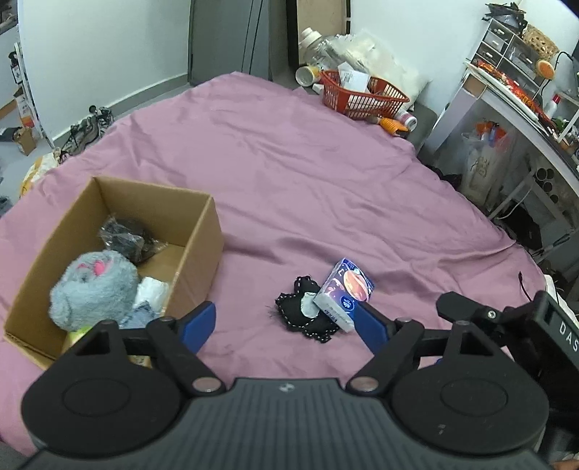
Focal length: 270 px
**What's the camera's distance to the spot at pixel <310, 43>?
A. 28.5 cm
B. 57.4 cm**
B

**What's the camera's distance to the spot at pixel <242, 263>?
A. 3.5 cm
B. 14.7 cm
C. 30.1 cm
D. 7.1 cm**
C

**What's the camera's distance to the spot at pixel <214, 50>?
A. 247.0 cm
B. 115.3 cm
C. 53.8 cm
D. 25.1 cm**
B

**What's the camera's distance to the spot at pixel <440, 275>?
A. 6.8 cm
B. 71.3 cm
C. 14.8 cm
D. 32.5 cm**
D

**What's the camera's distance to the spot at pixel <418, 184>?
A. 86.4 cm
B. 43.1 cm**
B

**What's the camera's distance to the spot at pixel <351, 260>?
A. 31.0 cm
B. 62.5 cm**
A

